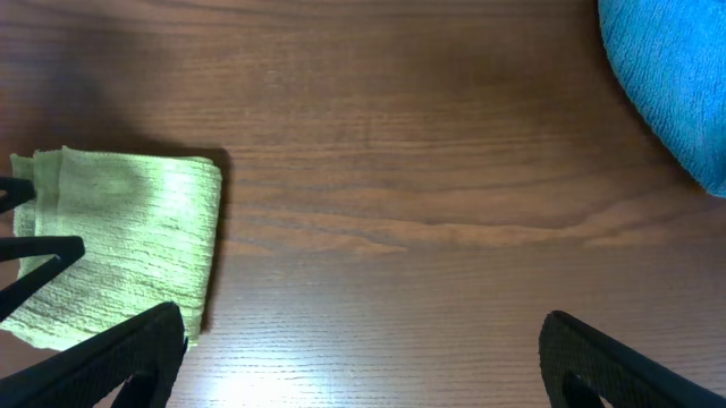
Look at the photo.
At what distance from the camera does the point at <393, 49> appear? The point at <393, 49> sits 307 millimeters from the camera.
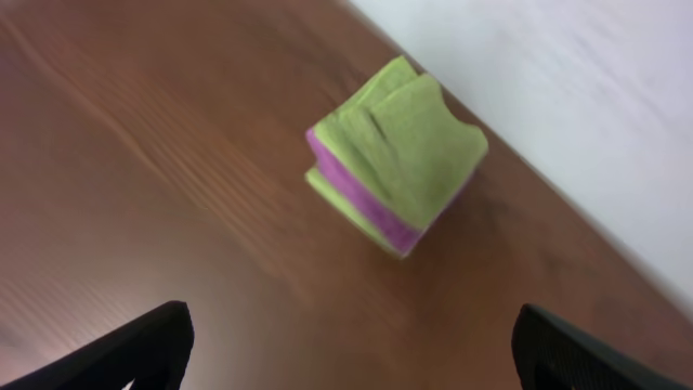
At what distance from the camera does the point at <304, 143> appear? The point at <304, 143> sits 450 millimeters from the camera.
